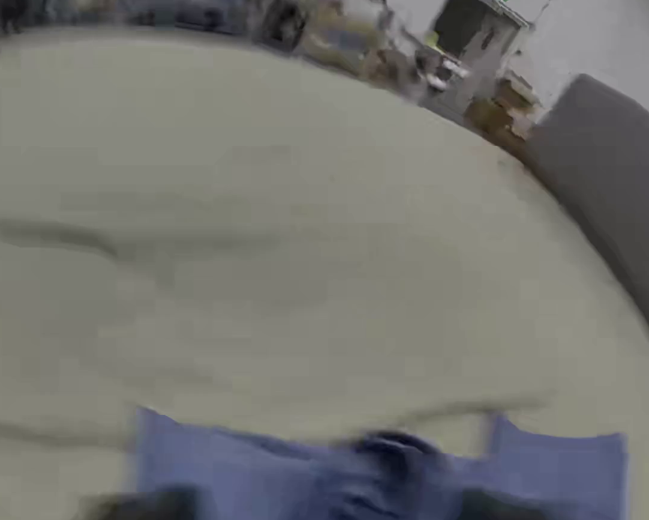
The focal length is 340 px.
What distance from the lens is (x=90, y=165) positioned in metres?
0.331

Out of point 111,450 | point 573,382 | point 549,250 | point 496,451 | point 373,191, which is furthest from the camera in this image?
point 549,250

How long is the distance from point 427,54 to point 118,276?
3.228 meters

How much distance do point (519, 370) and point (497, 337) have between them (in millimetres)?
47

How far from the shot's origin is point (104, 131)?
0.394 meters

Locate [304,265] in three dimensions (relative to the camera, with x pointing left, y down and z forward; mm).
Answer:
(19, 5, 324)

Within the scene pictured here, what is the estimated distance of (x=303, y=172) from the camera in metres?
0.459

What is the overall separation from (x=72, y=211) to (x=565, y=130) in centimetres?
148.1

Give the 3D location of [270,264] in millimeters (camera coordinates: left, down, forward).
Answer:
(49, 3, 309)

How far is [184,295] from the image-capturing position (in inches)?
9.94

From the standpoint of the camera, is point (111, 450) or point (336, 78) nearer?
point (111, 450)

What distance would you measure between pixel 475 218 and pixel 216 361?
51.4cm

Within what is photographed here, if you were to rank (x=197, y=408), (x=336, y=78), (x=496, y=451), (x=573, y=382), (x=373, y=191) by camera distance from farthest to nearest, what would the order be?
(x=336, y=78) → (x=373, y=191) → (x=573, y=382) → (x=496, y=451) → (x=197, y=408)

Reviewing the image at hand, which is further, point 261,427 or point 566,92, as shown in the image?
point 566,92

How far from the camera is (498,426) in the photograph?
25.5 centimetres

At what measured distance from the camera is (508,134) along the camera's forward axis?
15.128ft

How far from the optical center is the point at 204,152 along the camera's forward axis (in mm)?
417

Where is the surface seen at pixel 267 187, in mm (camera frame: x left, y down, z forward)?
(67, -87, 399)

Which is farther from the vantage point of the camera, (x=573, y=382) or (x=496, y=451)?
(x=573, y=382)

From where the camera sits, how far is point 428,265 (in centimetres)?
40.2

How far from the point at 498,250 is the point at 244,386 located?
0.473 m

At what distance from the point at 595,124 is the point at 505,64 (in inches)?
221.59

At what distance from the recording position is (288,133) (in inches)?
21.33
